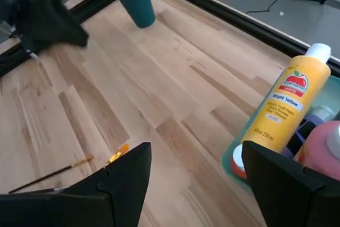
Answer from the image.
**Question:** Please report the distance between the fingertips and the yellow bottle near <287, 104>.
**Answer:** 17.7 cm away.

